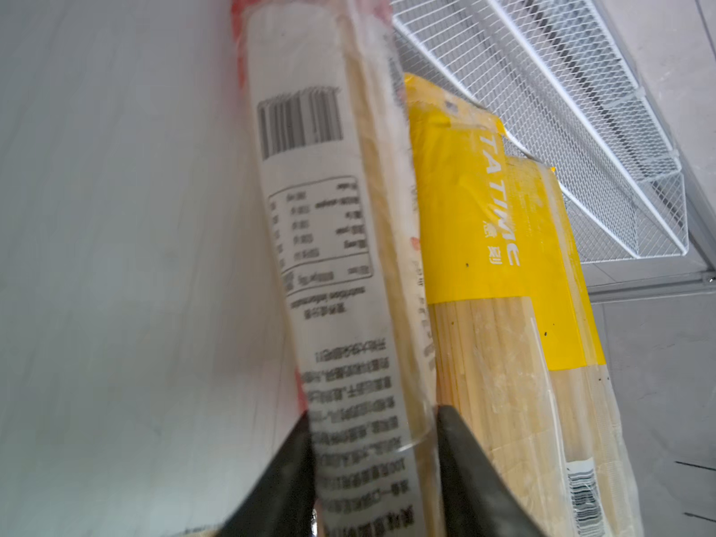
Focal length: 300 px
Input: How distant is the shelf at (89,279) from the red-ended pack at (336,233)? Report lengths in centimeters. Leave out the unit.
Output: 7.7
Input: between the spot at pixel (490,212) and the spot at pixel (65,70) which is further from camera
Output: spot at pixel (490,212)
Input: Pick the farther one: the shelf at (89,279) or the spot at pixel (707,84).
Output: spot at pixel (707,84)
